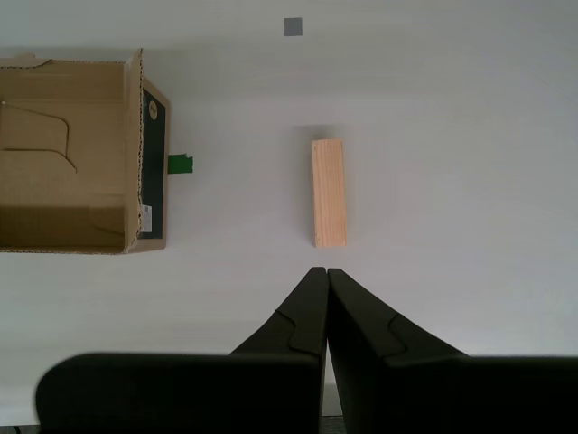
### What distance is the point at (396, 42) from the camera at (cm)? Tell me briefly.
46.9 cm or so.

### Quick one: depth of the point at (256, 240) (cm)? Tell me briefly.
It's about 46.2 cm away.

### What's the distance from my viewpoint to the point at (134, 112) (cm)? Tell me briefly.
Approximately 34.1 cm.

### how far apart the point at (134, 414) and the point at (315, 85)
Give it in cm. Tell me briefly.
About 47.8 cm.

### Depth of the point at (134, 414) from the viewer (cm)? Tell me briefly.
I'd say 3.6 cm.

